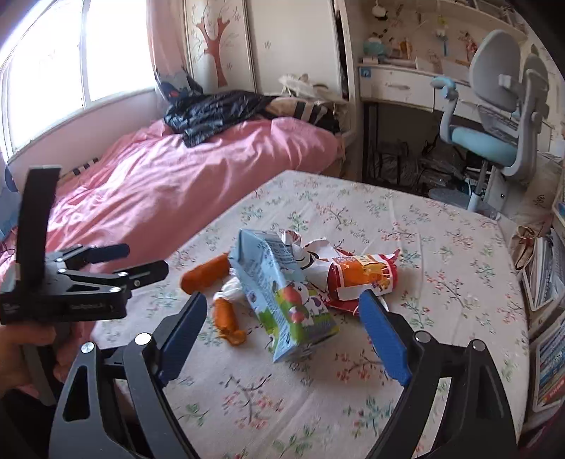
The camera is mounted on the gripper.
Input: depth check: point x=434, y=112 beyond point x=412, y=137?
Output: No.
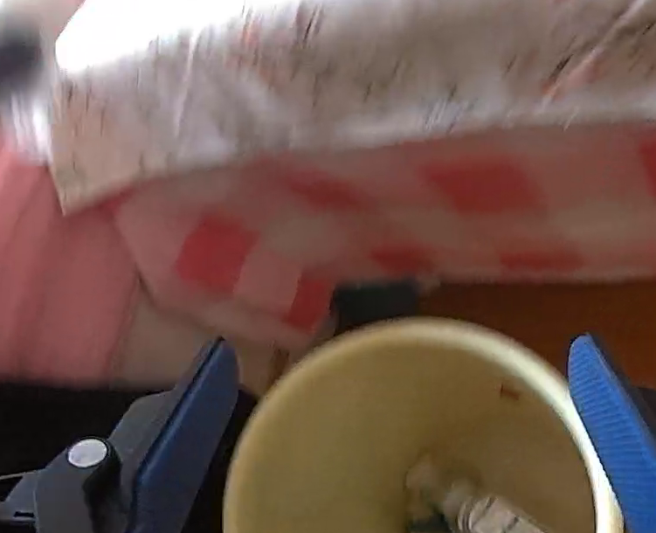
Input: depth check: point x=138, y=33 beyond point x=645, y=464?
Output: Yes.
